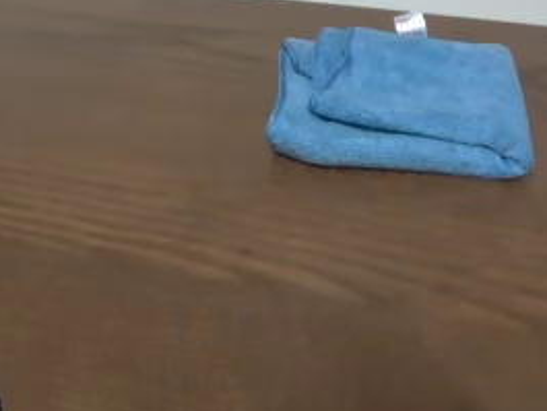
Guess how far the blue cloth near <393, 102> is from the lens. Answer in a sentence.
The blue cloth near <393, 102> has a depth from the camera of 41.7 cm.
